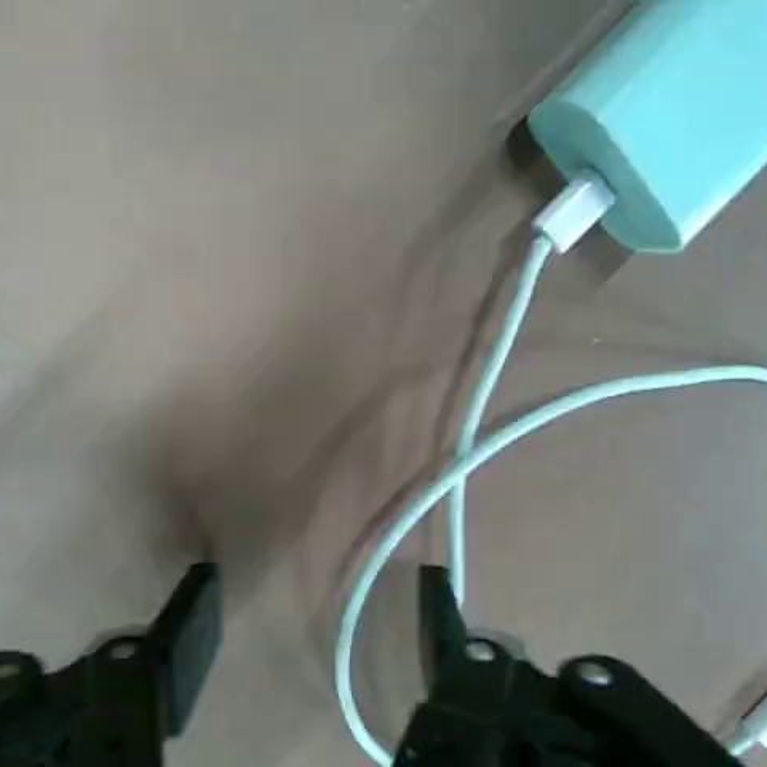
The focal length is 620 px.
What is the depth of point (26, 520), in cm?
14.7
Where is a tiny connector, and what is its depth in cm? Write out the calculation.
Pixel: (580, 206)
Opposite edges: (546, 239), (605, 180)
Span in the image = √((605 − 546)² + (239 − 180)²) = 83 px
Real span ≈ 1.8 cm
Depth = focal length × real span ÷ span in the image = 620 × 1.8 ÷ 83 = 13.4 cm
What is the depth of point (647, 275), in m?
0.158
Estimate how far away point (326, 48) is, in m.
0.131
